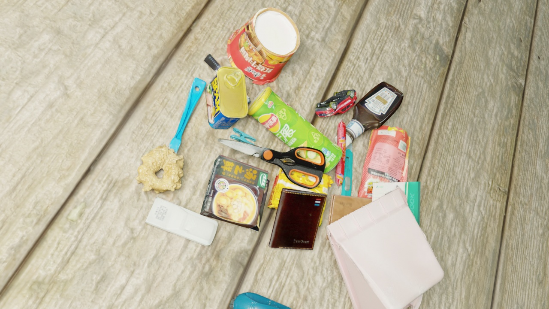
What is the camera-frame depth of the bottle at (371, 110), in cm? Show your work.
Edges: (345, 145), (402, 93)
Physical size across the view: about 18.2 cm
Apparent size = sqrt((402 - 345)^2 + (145 - 93)^2) = 77 px
Focal length: about 390 px
Depth = focal length * physical size / apparent size = 390 * 18.2 / 77 = 92.2 cm
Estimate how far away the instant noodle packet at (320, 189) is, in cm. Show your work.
Edges: (270, 191), (325, 207)
Physical size across the view: about 11.8 cm
Apparent size = sqrt((325 - 270)^2 + (207 - 191)^2) = 57 px
Depth = focal length * physical size / apparent size = 390 * 11.8 / 57 = 80.7 cm
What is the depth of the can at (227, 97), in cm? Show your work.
Edges: (224, 66), (229, 127)
Physical size across the view: about 12.1 cm
Apparent size = sqrt((229 - 224)^2 + (127 - 66)^2) = 61 px
Depth = focal length * physical size / apparent size = 390 * 12.1 / 61 = 77.4 cm
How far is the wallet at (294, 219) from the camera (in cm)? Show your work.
Edges: (304, 191), (291, 248)
Physical size across the view: about 11.7 cm
Apparent size = sqrt((304 - 291)^2 + (248 - 191)^2) = 58 px
Depth = focal length * physical size / apparent size = 390 * 11.7 / 58 = 78.7 cm
